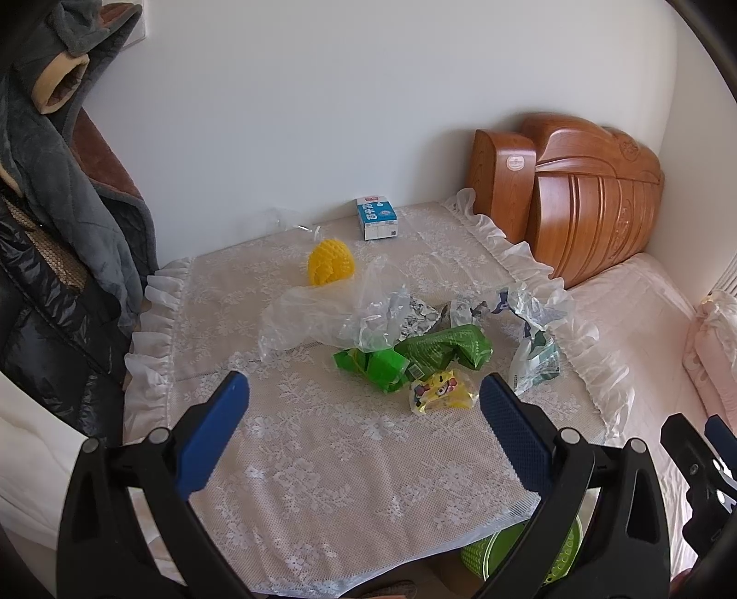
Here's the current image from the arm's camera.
- Give a pixel on a blue milk carton, and its distance along the optical axis in inches.
- (377, 219), 19.9 in
- Depth-wise, which is further back, the surface at (482, 154) or the surface at (575, 263)?
- the surface at (575, 263)
- Quick one: depth of the yellow cartoon packet?
- approx. 11.4 in
- Checking: how far is the surface at (137, 358) from my camera right now?
- approx. 13.0 in
